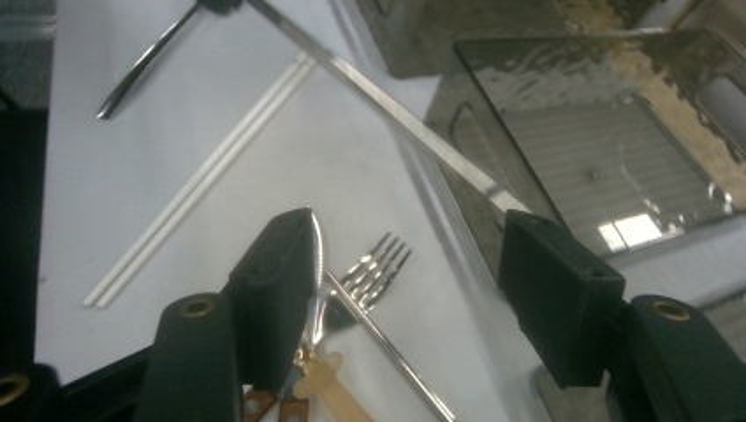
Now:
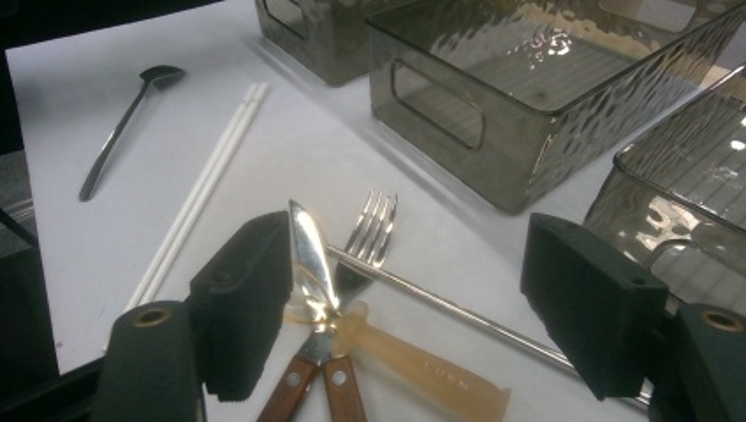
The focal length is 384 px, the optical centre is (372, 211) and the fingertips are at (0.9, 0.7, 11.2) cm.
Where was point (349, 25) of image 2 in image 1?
[436, 21]
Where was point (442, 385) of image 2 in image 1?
out of view
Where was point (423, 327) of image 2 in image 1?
[387, 400]
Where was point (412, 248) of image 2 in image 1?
[405, 301]
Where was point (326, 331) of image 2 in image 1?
[297, 366]
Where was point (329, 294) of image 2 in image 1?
[314, 325]
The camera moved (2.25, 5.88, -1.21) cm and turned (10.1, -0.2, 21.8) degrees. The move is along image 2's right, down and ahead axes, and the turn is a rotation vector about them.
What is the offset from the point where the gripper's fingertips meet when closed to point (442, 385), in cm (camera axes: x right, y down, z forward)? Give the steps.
In image 1: out of view, so can't triangulate
Depth by eye ≈ 15.9 cm
Right of the camera = (x − centre x) × depth ÷ focal length = (442 − 372) × 15.9 ÷ 384 = 2.9 cm
Down from the camera = (y − centre y) × depth ÷ focal length = (385 − 211) × 15.9 ÷ 384 = 7.2 cm
From the fingertips = (right, down, depth) − fingertips = (2.9, 7.2, 15.9) − (0.9, 0.7, 11.2) = (2.0, 6.5, 4.7) cm
If I closed now, would that point be between the fingertips? no
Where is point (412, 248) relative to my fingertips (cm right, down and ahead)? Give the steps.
In image 1: (405, 301)
Lens distortion: small
Corrected for the turn = (405, 301) rotated by (-10.1, 0.2, -21.8) degrees = (454, 354)
Parallax in y = 354 − 248 = 106 px
Pixels from centre = 354 − 211 = 143 px
Depth = (focal length × move down − pixels from centre × move ahead) ÷ parallax = (384 × 5.88 − 143 × (-1.21)) ÷ 106 = (2257.92 − (-173.03)) ÷ 106 = 2430.95 ÷ 106 = 22.9 cm
Right of the camera = (x − centre x) × depth ÷ focal length = (412 − 372) × 22.9 ÷ 384 = 2.4 cm
Down from the camera = (y − centre y) × depth ÷ focal length = (248 − 211) × 22.9 ÷ 384 = 2.2 cm
From the fingertips = (right, down, depth) − fingertips = (2.4, 2.2, 22.9) − (0.9, 0.7, 11.2) = (1.5, 1.5, 11.7) cm
If I closed now, would that point be between the fingertips? no
